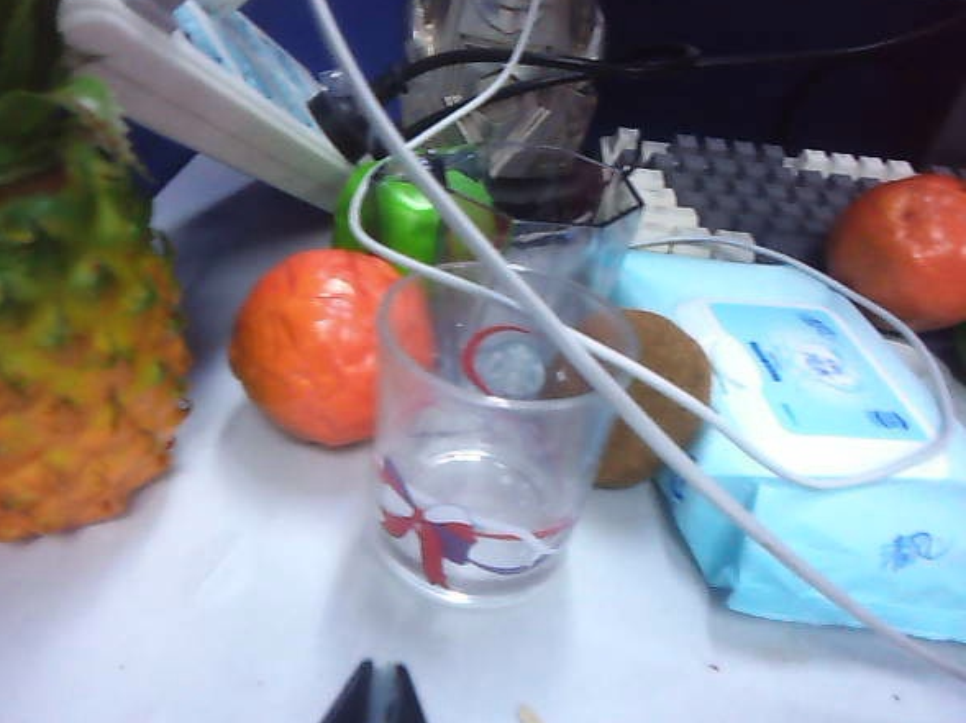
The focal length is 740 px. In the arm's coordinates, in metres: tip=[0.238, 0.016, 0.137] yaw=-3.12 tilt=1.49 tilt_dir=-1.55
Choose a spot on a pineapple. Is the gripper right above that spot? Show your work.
Pineapple: at (31, 307)
Going straight down, the gripper lands: below the picture
Offset right in the picture ~ -0.104 m
Offset up in the picture ~ 0.116 m
Picture right, in the arm's axes = (cos(yaw), sin(yaw)) = (cos(-3.12), sin(-3.12)) = (-1.000, -0.022)
Picture up, in the arm's axes = (-sin(yaw), cos(yaw)) = (0.022, -1.000)
Move = offset right * picture right + offset up * picture up = -0.104 * (-1.000, -0.022) + 0.116 * (0.022, -1.000) = (0.107, -0.114) m
Goal = tip + move = (0.238, 0.016) + (0.107, -0.114) = (0.345, -0.098) m
Length of the move = sqrt(0.107**2 + (-0.114)**2) = 0.156 m
Lined up (within 0.02 m)? 0.156 >= 0.02, so no
